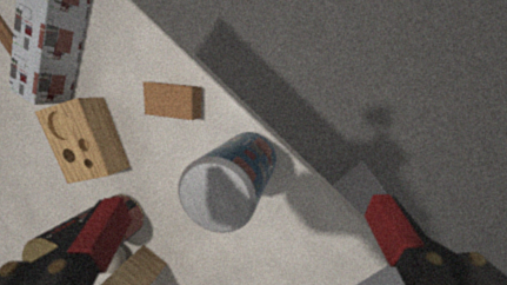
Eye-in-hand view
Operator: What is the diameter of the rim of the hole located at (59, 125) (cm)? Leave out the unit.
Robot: 3.7
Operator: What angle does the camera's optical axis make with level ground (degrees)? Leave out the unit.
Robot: 72
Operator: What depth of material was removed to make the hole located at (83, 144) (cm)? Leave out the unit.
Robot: 0.8
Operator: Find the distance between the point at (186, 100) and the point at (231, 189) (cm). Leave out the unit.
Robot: 14.0
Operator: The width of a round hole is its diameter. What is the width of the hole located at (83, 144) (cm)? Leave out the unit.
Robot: 1.7
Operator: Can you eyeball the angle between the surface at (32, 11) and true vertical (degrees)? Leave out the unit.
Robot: 90
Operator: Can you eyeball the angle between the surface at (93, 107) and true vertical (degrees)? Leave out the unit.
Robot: 0
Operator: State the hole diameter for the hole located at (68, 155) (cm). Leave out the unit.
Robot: 1.9
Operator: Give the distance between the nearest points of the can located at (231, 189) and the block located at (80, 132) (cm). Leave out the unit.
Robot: 14.7
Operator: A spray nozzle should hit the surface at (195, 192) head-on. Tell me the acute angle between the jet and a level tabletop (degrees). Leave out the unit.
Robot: 90
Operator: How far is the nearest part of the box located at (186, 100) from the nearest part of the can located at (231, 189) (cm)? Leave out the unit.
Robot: 4.6
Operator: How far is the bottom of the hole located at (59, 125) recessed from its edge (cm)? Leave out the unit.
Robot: 0.6
